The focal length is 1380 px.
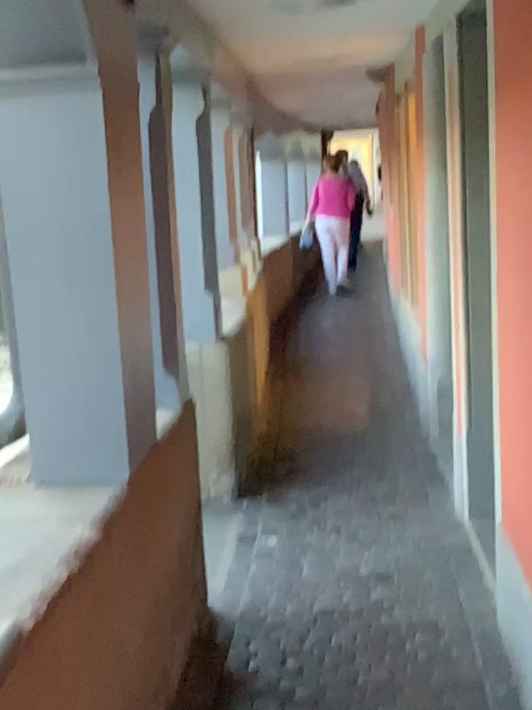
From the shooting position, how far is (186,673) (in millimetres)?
3882

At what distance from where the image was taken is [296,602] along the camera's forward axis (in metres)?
4.49

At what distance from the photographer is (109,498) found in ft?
10.6

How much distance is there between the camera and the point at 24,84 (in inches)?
124

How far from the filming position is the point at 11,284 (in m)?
3.25

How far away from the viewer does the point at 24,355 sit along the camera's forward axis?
3.29 m

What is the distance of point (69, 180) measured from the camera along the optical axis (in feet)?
10.7

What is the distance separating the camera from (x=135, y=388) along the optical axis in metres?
3.80
